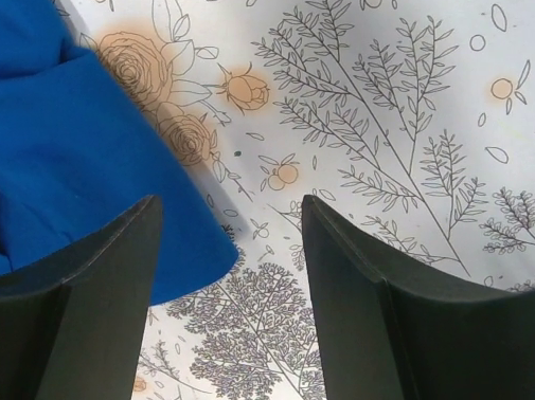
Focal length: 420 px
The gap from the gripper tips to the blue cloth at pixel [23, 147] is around 0.113m.
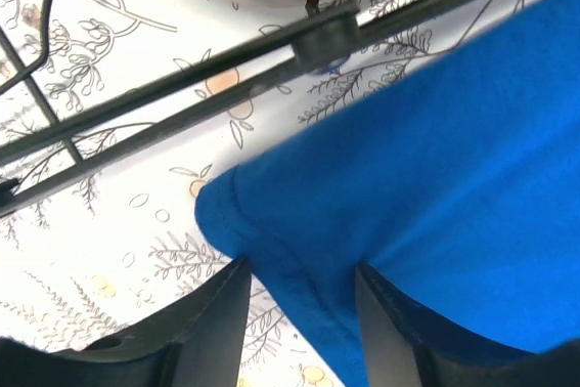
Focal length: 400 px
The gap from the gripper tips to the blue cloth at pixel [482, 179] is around 0.069m.
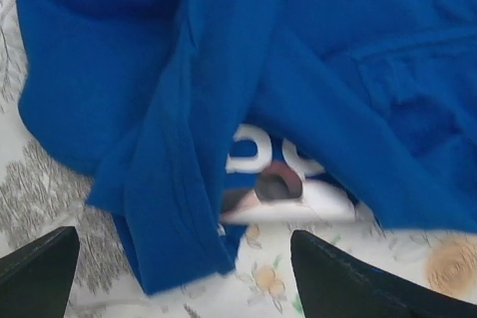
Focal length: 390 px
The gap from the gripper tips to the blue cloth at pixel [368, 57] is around 0.140m.
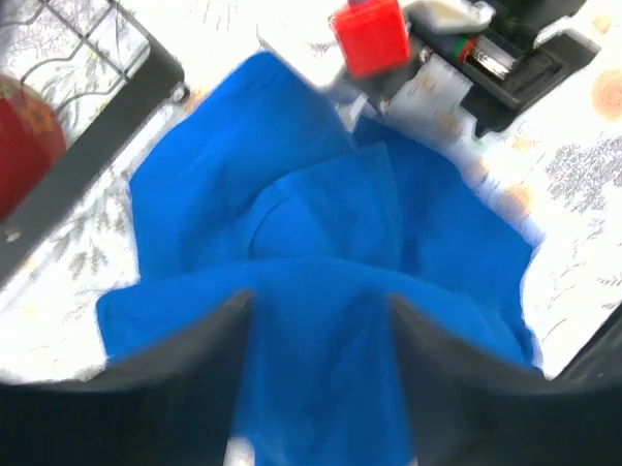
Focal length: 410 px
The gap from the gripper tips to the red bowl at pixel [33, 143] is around 0.234m.
